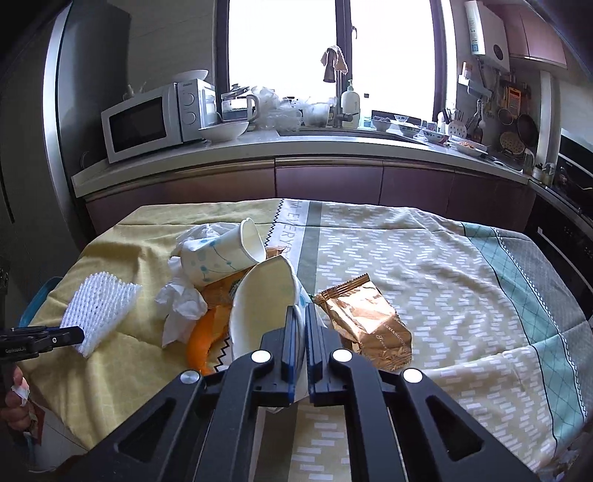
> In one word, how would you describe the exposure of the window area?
Overexposed
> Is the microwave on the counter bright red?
No, the microwave on the counter is white.
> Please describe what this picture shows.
A dark gripper reaches over a cloth-covered table holding paper cups, crumpled tissue and wrappers, with a kitchen counter and a window in the background.
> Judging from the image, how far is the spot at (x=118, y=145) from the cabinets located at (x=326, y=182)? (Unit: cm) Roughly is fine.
approximately 85 centimeters
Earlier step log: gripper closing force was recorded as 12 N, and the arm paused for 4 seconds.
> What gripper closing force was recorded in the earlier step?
The recorded gripper closing force was 12 N.
